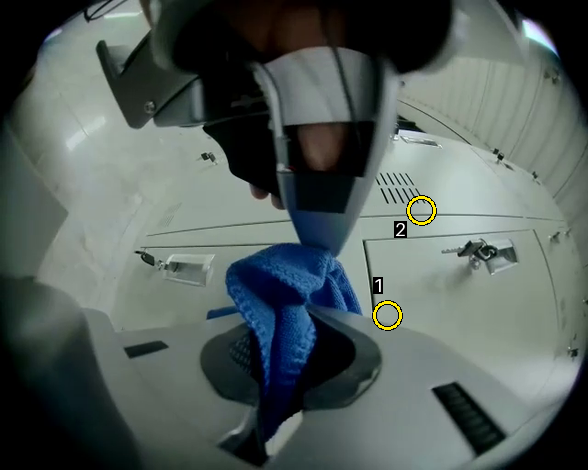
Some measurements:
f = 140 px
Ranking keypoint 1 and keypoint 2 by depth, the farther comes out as keypoint 2.
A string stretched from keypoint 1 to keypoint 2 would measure 14 centimetres.
